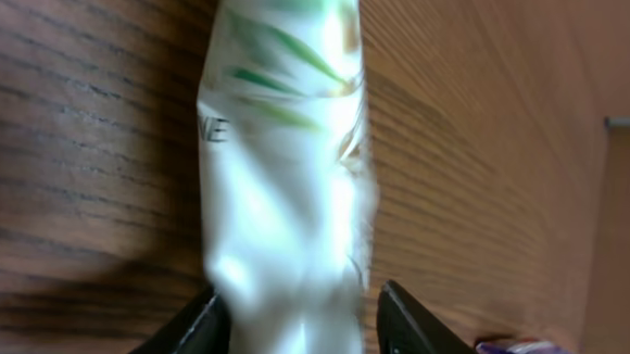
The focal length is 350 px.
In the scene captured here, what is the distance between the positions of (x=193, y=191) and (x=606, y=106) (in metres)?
0.772

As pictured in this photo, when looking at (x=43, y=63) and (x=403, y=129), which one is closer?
(x=43, y=63)

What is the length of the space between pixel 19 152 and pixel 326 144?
0.273ft

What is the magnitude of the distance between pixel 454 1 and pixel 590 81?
47.8 cm

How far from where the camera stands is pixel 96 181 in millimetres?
104

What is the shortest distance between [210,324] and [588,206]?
732mm

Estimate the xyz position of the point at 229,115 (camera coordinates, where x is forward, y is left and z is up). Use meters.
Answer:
(0.098, 0.024, 0.017)

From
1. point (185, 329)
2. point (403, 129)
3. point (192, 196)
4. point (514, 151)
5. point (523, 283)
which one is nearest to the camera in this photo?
point (185, 329)

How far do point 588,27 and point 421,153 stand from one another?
43.8 centimetres

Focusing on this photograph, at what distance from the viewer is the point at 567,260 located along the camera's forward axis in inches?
21.12

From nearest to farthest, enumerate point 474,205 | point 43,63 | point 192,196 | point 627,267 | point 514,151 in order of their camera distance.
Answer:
point 43,63, point 192,196, point 474,205, point 514,151, point 627,267

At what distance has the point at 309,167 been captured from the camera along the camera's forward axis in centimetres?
9.9

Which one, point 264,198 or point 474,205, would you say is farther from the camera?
point 474,205

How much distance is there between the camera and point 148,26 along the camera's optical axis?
0.364 feet

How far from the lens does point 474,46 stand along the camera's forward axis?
27.9cm

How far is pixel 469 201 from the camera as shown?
287mm

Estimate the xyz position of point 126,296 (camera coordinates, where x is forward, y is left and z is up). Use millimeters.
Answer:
(112, 61, -39)

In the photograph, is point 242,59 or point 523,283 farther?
point 523,283

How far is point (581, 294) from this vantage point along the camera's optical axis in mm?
618

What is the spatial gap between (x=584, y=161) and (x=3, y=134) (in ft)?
2.365

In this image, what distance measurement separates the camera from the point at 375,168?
199 millimetres

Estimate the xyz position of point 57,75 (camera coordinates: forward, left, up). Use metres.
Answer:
(0.095, 0.072, 0.028)

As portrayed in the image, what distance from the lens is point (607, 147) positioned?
688 mm
